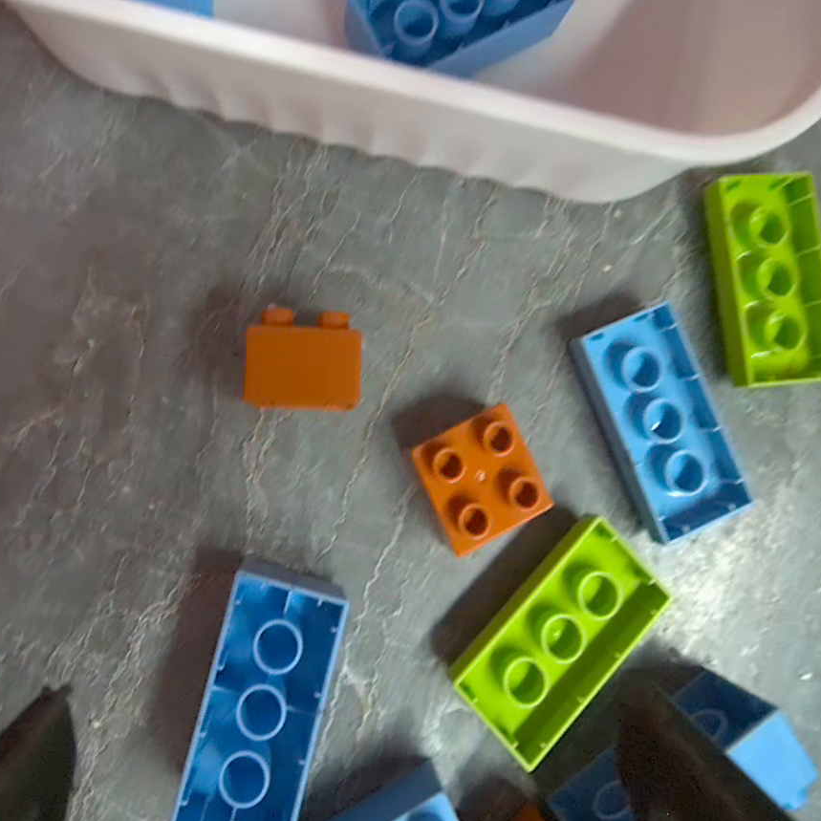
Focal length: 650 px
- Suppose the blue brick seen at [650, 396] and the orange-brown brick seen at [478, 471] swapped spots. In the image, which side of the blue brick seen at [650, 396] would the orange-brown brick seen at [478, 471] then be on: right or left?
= right
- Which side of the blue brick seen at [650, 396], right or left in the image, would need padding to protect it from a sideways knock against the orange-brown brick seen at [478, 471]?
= left
